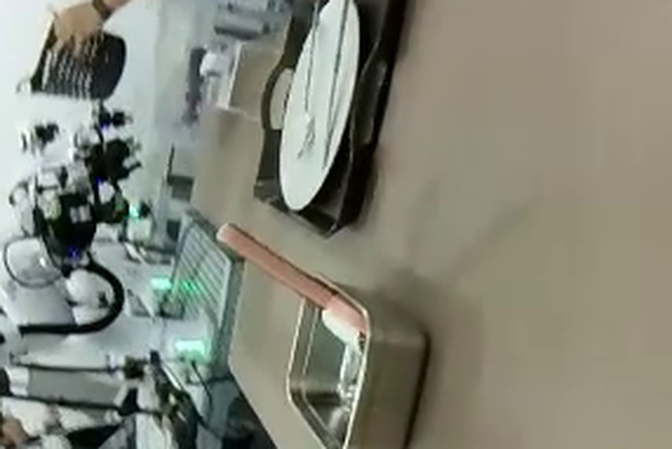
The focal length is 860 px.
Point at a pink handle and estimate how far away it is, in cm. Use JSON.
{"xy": [308, 287], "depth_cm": 69.1}
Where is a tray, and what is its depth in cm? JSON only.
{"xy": [381, 1], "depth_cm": 84.9}
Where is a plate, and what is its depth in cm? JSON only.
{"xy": [323, 83], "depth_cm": 98.9}
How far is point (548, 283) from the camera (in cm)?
52.3
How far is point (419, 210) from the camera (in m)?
0.718
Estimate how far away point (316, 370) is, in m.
0.799
